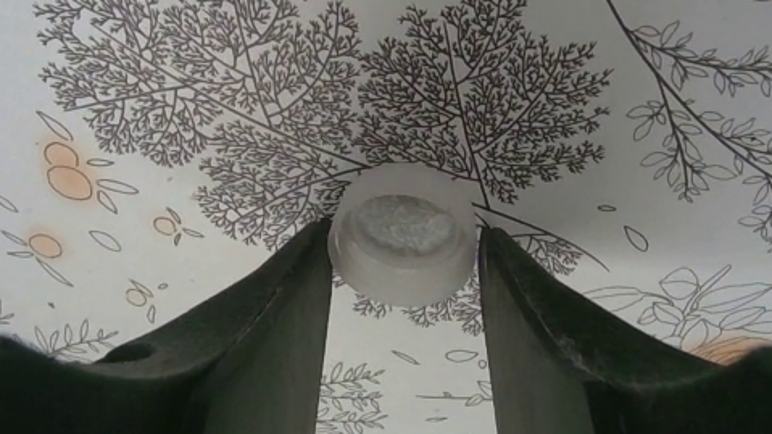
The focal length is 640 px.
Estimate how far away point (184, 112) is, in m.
0.140
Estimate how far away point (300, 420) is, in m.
0.103
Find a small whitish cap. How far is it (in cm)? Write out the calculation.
Pixel: (403, 231)
Endpoints: (402, 163), (402, 305)
Apparent size = 305 - 163 = 142 px
True size ~ 3.4 cm
Depth = focal length * true size / apparent size = 640 * 3.4 / 142 = 15.3 cm
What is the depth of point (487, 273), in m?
0.127
